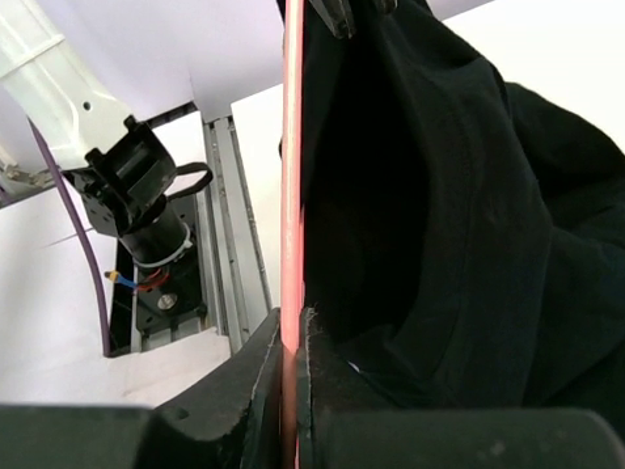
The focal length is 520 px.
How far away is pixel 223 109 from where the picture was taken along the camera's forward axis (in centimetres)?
80.4

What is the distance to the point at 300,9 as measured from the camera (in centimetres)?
12.2

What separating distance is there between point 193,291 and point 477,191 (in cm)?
34.3

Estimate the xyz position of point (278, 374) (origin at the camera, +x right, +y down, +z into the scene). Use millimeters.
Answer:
(-6, 26, 95)

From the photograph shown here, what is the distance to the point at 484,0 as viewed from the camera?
782 mm

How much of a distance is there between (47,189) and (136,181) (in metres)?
0.39

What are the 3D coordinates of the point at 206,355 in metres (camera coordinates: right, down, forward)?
(-0.092, 0.105, 0.441)

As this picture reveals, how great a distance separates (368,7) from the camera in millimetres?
150

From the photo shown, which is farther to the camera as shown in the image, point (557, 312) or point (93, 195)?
point (93, 195)

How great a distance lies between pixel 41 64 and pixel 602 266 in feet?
1.37

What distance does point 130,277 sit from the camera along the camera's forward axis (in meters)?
0.54

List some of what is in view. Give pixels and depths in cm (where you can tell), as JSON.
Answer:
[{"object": "hanger", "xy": [292, 136]}, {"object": "t-shirt", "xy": [488, 228], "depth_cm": 22.0}]

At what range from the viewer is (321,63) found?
0.16 m

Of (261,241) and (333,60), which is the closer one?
(333,60)

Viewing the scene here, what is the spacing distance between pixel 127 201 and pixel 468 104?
328 mm

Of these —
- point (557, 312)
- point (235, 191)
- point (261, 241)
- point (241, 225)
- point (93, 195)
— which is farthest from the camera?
point (235, 191)

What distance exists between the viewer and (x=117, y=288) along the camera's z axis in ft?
1.76

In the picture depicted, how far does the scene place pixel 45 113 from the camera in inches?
16.16
